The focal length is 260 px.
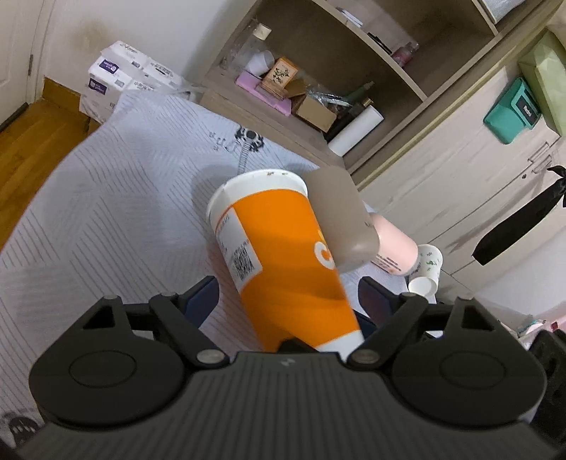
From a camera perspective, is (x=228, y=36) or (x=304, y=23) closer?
(x=228, y=36)

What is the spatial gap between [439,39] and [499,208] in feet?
2.014

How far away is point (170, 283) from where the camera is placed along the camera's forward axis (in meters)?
0.173

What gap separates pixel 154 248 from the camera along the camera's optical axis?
17.9 cm

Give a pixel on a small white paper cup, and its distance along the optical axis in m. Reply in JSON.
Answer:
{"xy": [426, 270], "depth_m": 0.391}

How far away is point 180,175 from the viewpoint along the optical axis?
0.234m

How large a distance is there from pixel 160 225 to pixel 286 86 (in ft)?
2.287

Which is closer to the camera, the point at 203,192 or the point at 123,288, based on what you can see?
the point at 123,288

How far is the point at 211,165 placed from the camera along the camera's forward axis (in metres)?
0.269

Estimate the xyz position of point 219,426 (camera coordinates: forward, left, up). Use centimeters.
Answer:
(3.7, 1.3, -3.9)

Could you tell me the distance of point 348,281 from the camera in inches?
12.02

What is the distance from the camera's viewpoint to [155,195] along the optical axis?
204 mm

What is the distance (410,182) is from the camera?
2.185ft

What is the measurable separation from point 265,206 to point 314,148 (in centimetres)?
56.0

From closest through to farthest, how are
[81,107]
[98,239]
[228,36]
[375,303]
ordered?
[375,303], [98,239], [228,36], [81,107]

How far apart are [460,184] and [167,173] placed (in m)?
0.765

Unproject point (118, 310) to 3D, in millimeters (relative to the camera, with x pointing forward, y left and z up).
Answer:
(76, 60, -33)

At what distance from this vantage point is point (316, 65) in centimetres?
75.4
